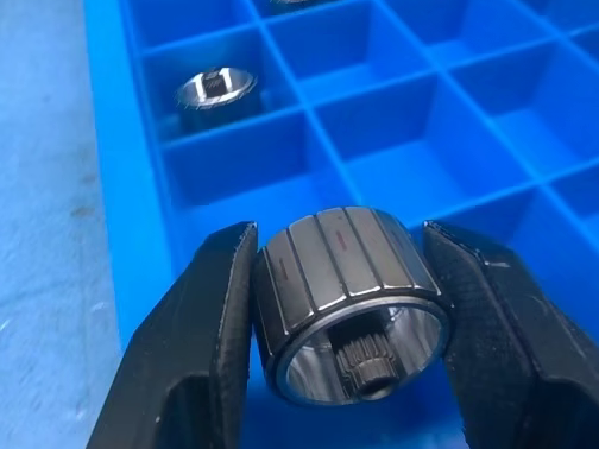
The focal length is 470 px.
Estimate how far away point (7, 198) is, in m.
0.186
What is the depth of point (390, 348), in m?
0.084
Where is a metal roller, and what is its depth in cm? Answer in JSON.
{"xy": [351, 302], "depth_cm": 7.6}
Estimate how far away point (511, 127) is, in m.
0.187
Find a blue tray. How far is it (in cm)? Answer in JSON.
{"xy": [114, 158], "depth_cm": 12.2}
